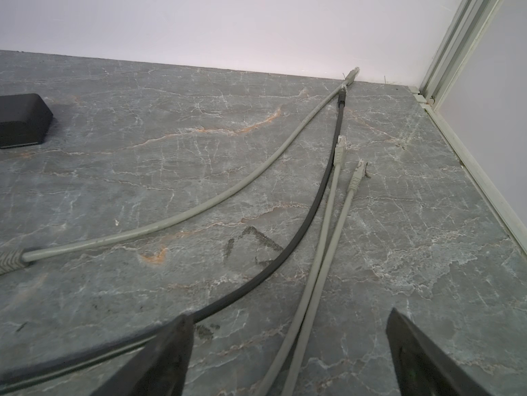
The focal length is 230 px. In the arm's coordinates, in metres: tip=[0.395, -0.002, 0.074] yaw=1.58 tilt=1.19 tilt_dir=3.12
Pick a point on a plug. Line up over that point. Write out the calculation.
Plug: pixel (22, 120)
Going straight down, the gripper lands at: (282, 355)
Error right in the picture ≈ -0.245 m
Error up in the picture ≈ 0.170 m
Picture right, in the arm's axes = (cos(yaw), sin(yaw)) = (cos(1.58), sin(1.58)) = (-0.009, 1.000)
Picture up, in the arm's axes = (-sin(yaw), cos(yaw)) = (-1.000, -0.009)
Move = error right × picture right + error up × picture up = -0.245 × (-0.009, 1.000) + 0.170 × (-1.000, -0.009) = (-0.168, -0.247) m
New position = tip + move = (0.395, -0.002) + (-0.168, -0.247) = (0.227, -0.249) m
Length of the move = √((-0.168)² + (-0.247)²) = 0.299 m
Lined up to begin with (within 0.02 m)? 0.299 ≥ 0.02, so no
